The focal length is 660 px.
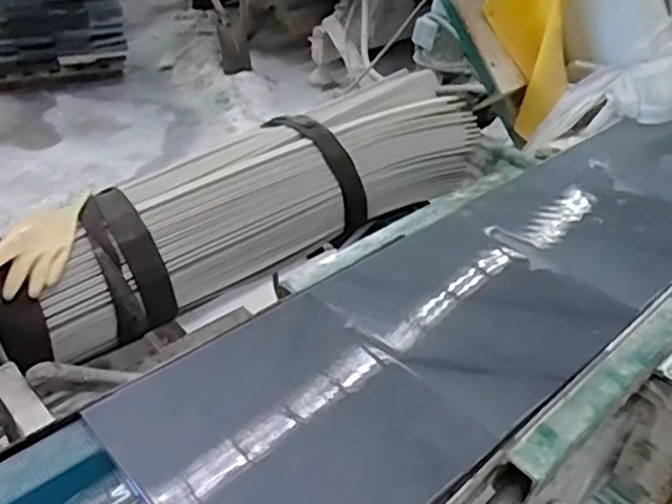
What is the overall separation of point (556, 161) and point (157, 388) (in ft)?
2.62

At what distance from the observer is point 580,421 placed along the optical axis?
2.301 feet

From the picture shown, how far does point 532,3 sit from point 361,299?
2.768 ft

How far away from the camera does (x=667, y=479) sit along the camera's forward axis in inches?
38.04

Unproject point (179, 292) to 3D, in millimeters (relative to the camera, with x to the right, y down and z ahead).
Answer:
(-243, 62, 1025)

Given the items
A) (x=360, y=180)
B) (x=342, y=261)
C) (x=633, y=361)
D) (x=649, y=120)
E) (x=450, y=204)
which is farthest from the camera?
(x=649, y=120)

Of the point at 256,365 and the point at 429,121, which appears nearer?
the point at 256,365

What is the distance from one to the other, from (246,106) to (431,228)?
79.13 inches

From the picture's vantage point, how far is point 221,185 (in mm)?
1106

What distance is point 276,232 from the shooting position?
110.6 cm

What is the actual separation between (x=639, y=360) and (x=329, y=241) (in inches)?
22.37

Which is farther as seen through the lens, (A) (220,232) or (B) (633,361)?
(A) (220,232)

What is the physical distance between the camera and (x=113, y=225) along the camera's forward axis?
1.02m

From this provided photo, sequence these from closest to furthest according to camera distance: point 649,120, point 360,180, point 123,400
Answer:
1. point 123,400
2. point 360,180
3. point 649,120

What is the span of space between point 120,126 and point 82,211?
175.6 cm

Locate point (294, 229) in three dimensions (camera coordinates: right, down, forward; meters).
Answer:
(-0.070, -0.038, 1.121)

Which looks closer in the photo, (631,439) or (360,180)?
(631,439)

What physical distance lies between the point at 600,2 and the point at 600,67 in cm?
13.3

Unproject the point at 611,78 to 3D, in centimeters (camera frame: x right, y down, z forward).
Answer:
(56.3, -35.5, 134.8)

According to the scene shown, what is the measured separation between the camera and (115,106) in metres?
2.76

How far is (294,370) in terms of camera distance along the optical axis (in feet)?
2.43

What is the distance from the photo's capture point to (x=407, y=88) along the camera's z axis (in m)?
1.32

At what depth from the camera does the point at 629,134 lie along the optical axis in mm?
1334
